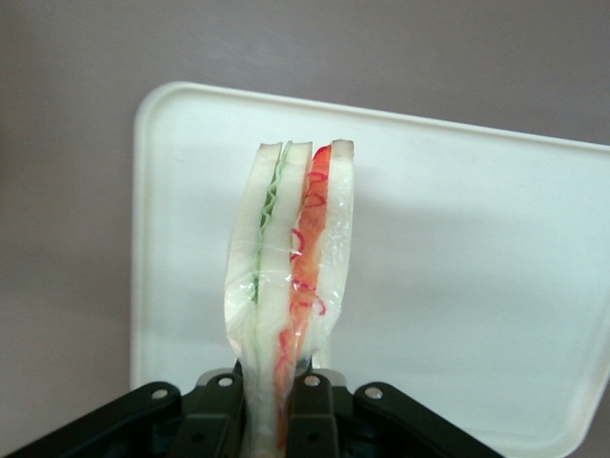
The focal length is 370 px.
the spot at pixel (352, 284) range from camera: 29 centimeters.
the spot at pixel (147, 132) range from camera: 26 centimeters.
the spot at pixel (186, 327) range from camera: 30 centimeters.
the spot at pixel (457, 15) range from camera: 24 centimeters.
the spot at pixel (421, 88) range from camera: 25 centimeters.
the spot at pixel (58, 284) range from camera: 29 centimeters.
